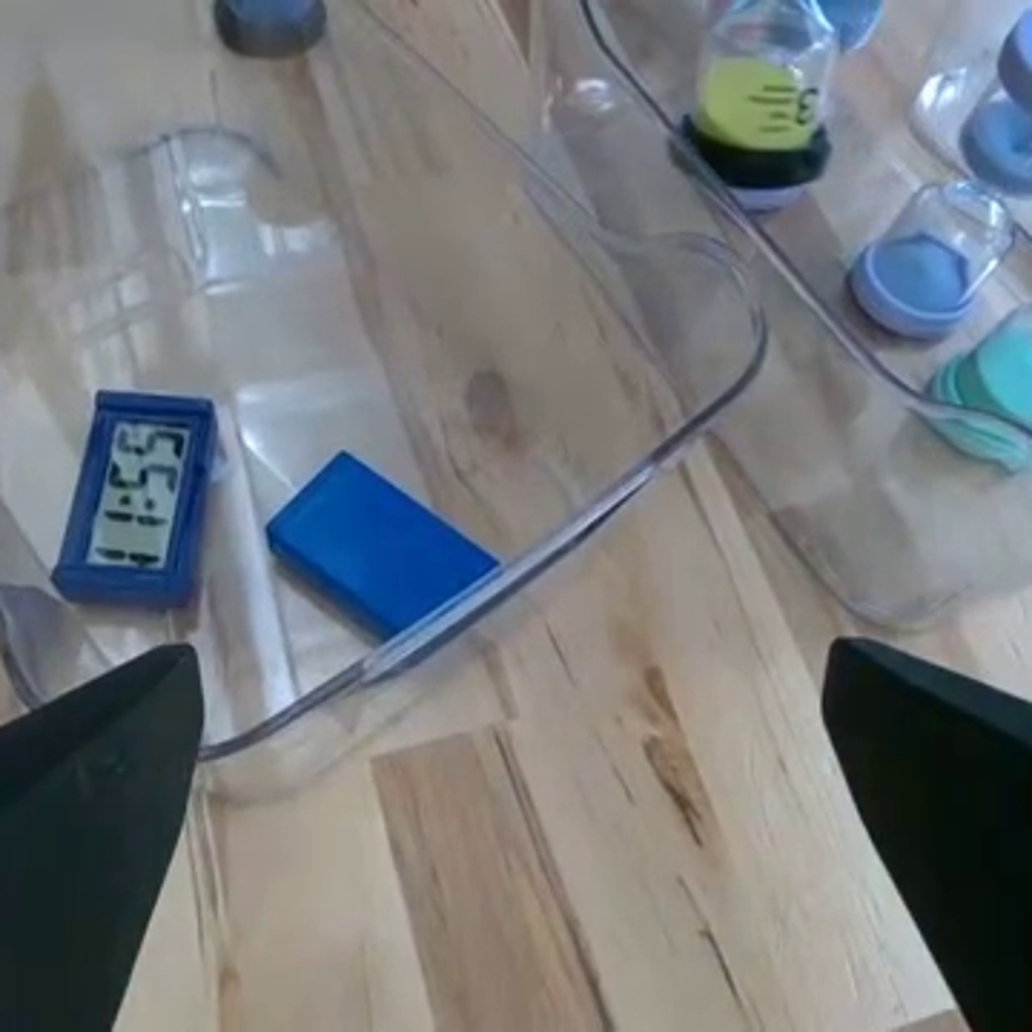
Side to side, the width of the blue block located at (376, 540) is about 3.6 cm.
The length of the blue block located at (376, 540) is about 5.2 cm.
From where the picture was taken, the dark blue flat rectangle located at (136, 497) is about 26.2 cm away.
